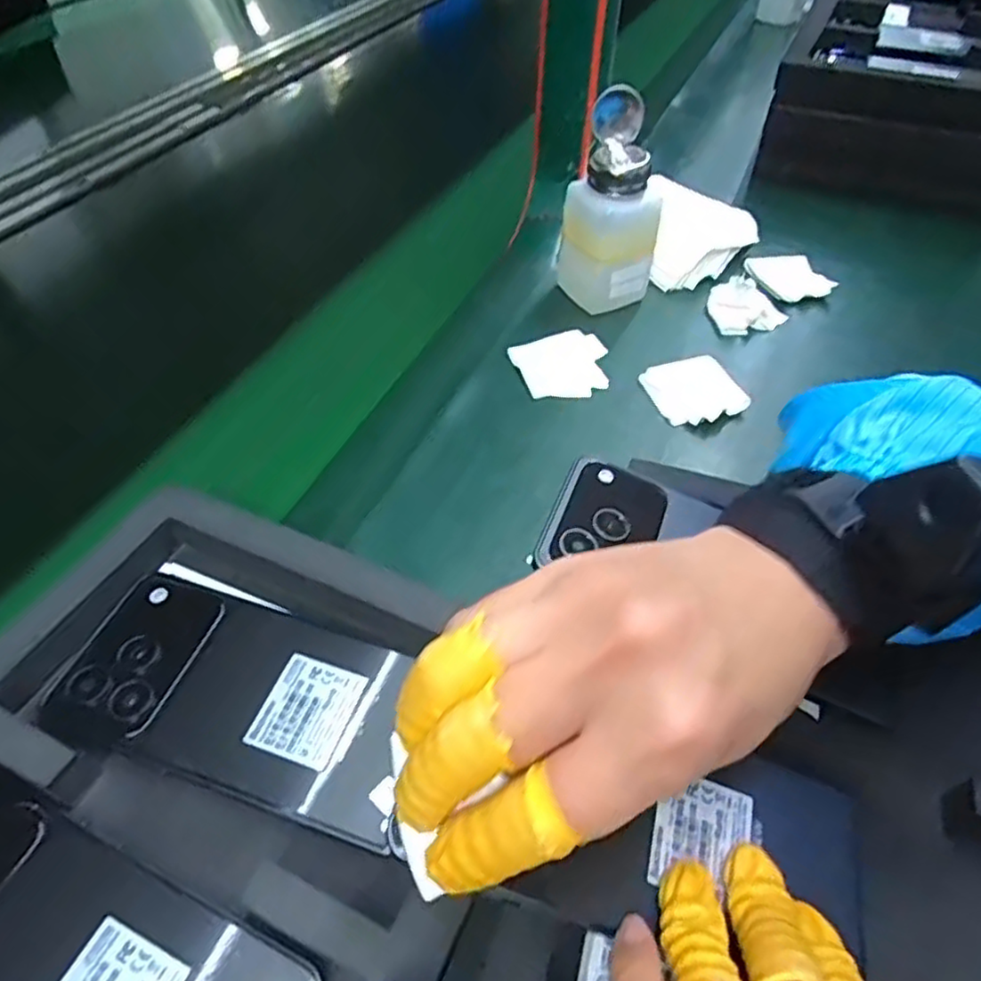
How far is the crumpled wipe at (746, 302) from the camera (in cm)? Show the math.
Edge pixels: (708, 315), (787, 315)
Physical size: about 5.7 cm
Size in the image = 787 - 708 = 79 px
Focal length: about 680 px
Distance = focal length * physical size / size in the image = 680 * 5.7 / 79 = 49.1 cm
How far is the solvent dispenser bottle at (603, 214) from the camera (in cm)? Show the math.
Edge pixels: (632, 87), (594, 316)
Physical size: about 15.9 cm
Size in the image = sqrt((632 - 594)^2 + (316 - 87)^2) = 232 px
Distance = focal length * physical size / size in the image = 680 * 15.9 / 232 = 46.6 cm
